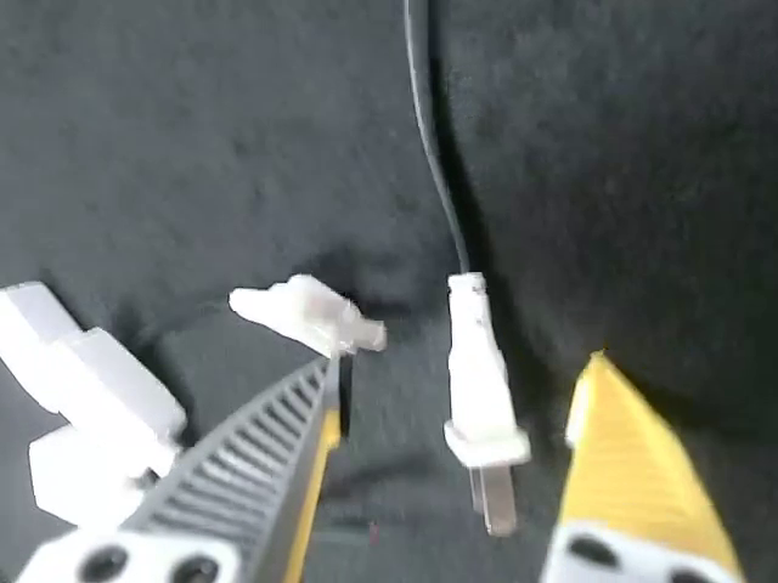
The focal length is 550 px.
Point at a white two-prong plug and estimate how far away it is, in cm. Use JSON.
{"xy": [484, 437], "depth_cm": 11.7}
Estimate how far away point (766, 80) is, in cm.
8.7
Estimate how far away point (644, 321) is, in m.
0.106
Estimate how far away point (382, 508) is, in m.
0.152
